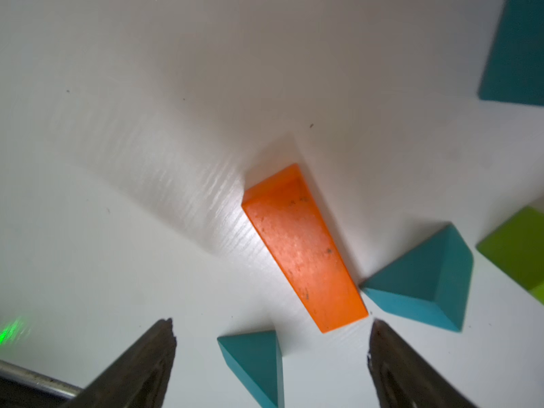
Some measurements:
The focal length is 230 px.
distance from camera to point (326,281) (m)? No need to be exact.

The camera is 0.11 metres from point (326,281).

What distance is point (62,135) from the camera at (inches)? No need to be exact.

The camera is 4 inches from point (62,135).

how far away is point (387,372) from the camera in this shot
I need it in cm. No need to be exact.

Close to 8 centimetres.

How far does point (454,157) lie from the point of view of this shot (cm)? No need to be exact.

Depth: 10 centimetres.

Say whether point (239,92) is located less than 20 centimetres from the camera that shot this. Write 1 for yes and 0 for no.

1

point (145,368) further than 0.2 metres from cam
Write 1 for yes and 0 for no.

0

